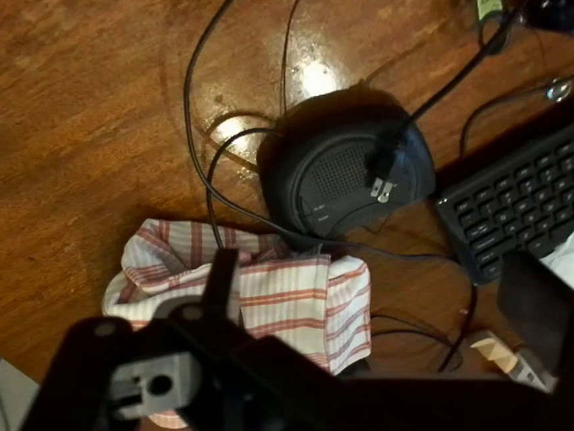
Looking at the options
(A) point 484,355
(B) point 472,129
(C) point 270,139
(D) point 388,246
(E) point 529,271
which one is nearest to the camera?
(E) point 529,271

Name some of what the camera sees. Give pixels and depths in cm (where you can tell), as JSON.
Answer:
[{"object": "speaker", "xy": [335, 172], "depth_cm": 36.5}, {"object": "black cable", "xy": [463, 72]}, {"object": "two-pronged plug", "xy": [381, 190], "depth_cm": 35.7}]

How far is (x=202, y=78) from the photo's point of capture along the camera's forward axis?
1.191 feet

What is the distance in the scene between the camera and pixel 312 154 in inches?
14.11

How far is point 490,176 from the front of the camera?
417 mm

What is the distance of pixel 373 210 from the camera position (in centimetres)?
38.7

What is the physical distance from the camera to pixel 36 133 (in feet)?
1.193

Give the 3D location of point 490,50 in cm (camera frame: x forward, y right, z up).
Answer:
(35.7, 14.8, 12.0)

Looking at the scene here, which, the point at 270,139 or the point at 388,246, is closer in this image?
the point at 270,139

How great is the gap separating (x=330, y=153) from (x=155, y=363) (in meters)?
0.268

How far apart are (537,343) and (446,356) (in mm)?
466

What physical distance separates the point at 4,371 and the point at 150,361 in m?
1.635

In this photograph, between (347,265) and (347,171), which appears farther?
(347,265)

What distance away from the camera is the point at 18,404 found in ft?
4.987

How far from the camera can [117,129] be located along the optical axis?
0.372 meters

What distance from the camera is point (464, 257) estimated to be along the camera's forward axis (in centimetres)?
46.1

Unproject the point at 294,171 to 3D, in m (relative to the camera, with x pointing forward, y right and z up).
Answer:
(0.363, 0.006, 0.033)

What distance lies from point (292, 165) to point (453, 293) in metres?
0.266
